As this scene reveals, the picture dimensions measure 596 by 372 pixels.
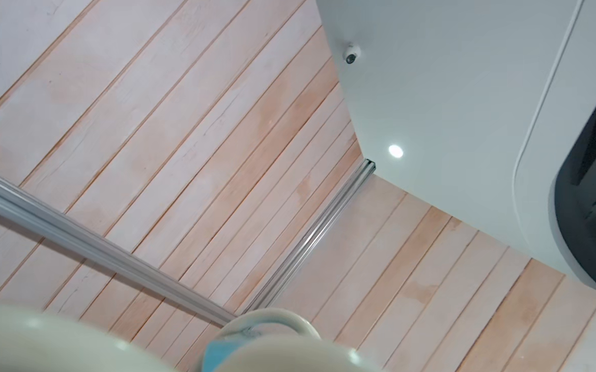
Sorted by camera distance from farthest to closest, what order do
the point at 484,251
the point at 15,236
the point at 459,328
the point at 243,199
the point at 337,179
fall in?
the point at 337,179, the point at 484,251, the point at 459,328, the point at 243,199, the point at 15,236

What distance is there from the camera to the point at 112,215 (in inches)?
20.23

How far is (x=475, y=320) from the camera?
2.546ft

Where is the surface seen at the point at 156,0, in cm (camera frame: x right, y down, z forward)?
(-18.1, -21.8, 44.3)

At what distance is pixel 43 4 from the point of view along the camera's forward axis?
0.353m

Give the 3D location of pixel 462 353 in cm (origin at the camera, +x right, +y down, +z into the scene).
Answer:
(35.7, 34.7, 75.0)

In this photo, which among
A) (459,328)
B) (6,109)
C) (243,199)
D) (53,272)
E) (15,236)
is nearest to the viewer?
(6,109)

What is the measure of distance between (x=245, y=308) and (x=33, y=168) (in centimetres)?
62.4

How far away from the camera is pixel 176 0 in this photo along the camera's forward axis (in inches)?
18.29

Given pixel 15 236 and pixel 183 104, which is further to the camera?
pixel 183 104

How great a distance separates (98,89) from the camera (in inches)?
16.83

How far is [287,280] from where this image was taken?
927mm

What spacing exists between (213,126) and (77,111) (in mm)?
224

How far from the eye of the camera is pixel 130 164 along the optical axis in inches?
19.91

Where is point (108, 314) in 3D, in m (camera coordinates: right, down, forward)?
(-0.343, 0.219, 0.575)

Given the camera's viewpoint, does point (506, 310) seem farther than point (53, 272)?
Yes

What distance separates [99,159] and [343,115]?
1.901ft

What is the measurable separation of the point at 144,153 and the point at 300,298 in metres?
0.562

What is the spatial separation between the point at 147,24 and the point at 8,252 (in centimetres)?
33.2

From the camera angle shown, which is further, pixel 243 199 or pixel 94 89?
pixel 243 199

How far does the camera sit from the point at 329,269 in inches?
36.21

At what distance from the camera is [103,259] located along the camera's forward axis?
0.472 metres

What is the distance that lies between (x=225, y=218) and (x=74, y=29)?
41.2cm
